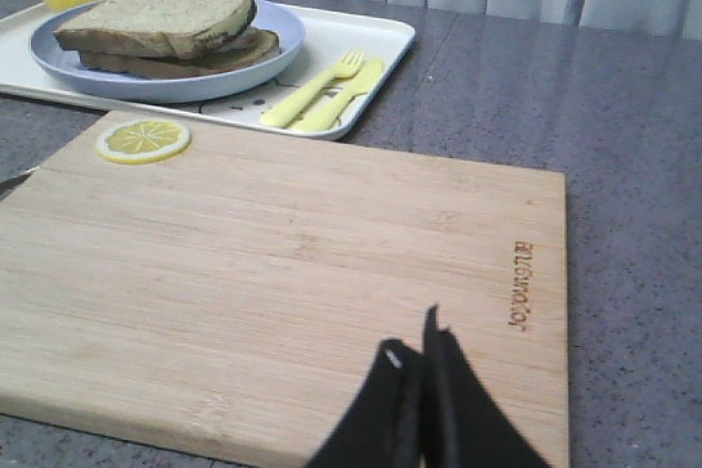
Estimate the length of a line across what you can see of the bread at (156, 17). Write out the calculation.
Physical span ≈ 14.6 cm
Opposite edges: (76, 16), (251, 20)
Apparent span = √((251 − 76)² + (20 − 16)²) = 175 px
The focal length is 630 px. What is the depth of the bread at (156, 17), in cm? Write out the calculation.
Distance = focal length × physical span / apparent span = 630 × 14.6 / 175 = 52.6 cm
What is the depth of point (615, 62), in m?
0.648
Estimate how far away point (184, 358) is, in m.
0.282
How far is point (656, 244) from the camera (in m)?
0.397
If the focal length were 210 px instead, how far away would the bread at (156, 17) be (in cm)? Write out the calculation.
Distance = focal length × physical span / apparent span = 210 × 14.6 / 175 = 17.5 cm
